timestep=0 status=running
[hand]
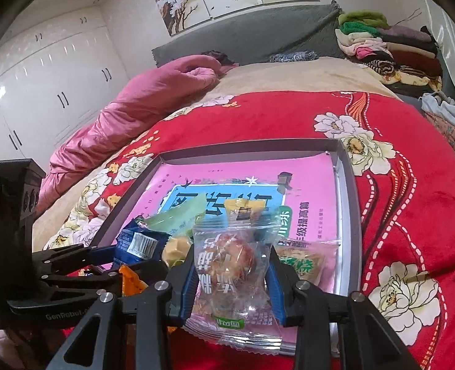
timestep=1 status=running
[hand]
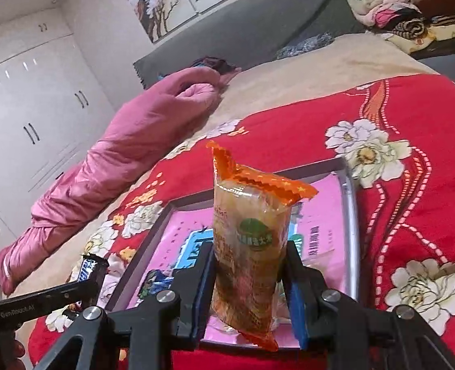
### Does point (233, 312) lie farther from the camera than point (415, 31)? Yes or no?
no

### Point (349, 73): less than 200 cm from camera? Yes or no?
yes

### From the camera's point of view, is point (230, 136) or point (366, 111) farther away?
point (230, 136)

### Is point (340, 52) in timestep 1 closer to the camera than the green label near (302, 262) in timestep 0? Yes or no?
no

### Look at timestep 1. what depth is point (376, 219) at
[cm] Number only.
20.9

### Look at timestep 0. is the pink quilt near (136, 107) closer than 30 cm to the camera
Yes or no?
no

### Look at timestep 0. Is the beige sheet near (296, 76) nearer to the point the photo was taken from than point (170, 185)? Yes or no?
no

